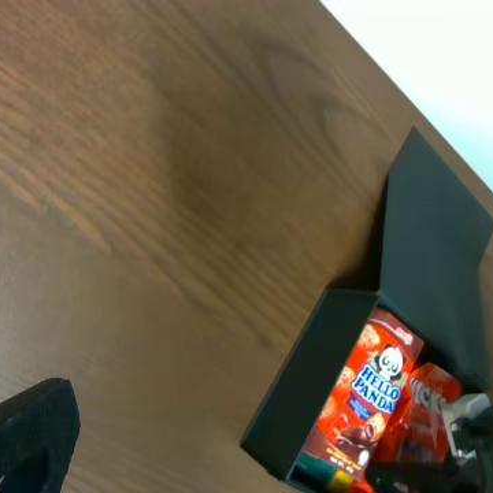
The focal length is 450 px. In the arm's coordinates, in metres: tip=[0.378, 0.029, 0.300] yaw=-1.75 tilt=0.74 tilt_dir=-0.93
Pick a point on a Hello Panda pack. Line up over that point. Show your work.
Hello Panda pack: at (366, 392)
Spot straight below the gripper: (78, 307)
Error right in the picture ~ 0.228 m
Error up in the picture ~ -0.078 m
Picture right, in the arm's axes = (cos(yaw), sin(yaw)) = (cos(-1.75), sin(-1.75)) = (-0.178, -0.984)
Picture up, in the arm's axes = (-sin(yaw), cos(yaw)) = (0.984, -0.178)
Move = error right * picture right + error up * picture up = 0.228 * (-0.178, -0.984) + (-0.078) * (0.984, -0.178) = (-0.117, -0.210) m
New position = tip + move = (0.378, 0.029) + (-0.117, -0.210) = (0.261, -0.181) m
Distance to move = sqrt((-0.117)**2 + (-0.210)**2) = 0.240 m
Lined up to begin with (within 0.02 m)? 0.240 >= 0.02, so no
